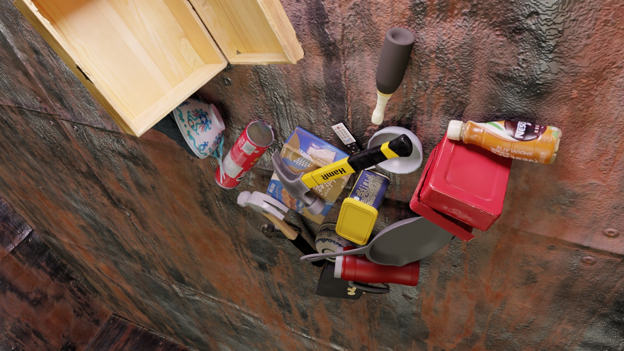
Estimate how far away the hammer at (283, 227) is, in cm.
117.7
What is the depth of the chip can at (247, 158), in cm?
106.5
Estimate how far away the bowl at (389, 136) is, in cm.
85.0
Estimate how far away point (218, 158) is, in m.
1.07
